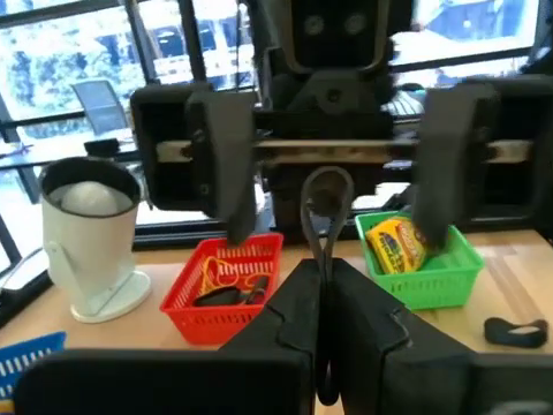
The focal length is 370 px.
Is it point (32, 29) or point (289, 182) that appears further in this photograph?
point (32, 29)

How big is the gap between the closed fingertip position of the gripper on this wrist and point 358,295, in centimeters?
3.0

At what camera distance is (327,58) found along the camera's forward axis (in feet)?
0.574

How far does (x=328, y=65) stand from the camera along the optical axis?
0.177 metres

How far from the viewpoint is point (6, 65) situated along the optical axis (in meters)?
3.211

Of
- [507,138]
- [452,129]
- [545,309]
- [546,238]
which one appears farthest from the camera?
[546,238]

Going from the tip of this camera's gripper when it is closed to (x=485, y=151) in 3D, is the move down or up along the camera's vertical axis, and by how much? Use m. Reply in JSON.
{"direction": "up", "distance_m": 0.043}

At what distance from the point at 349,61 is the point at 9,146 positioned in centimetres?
282.1

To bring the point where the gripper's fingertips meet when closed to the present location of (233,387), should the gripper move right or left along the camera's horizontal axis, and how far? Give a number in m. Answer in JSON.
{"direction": "left", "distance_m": 0.017}

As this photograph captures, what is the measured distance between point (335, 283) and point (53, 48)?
12.493 ft

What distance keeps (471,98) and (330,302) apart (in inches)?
4.06

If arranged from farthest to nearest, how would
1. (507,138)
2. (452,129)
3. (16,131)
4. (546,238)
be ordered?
(16,131)
(546,238)
(507,138)
(452,129)

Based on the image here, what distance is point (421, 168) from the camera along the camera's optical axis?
12.4 centimetres

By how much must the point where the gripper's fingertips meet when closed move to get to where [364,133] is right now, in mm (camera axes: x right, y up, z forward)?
(28, 54, 62)

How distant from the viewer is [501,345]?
1.104ft

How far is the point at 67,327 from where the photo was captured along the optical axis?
471mm

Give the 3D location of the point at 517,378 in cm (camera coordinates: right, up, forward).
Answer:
(2.3, -1.6, 3.4)

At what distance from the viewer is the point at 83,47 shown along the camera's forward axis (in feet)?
10.165

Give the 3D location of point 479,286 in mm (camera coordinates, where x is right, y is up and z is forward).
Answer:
(234, -91, 420)

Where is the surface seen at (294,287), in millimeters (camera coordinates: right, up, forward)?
(4, -18, 84)

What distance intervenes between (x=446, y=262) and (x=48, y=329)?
0.504m

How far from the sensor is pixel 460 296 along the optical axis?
1.264 ft

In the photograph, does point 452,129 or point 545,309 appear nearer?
point 452,129

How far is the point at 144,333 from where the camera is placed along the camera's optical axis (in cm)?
43.7

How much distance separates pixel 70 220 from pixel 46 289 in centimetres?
23.2

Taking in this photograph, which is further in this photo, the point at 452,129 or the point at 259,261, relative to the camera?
the point at 259,261

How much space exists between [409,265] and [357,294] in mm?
396
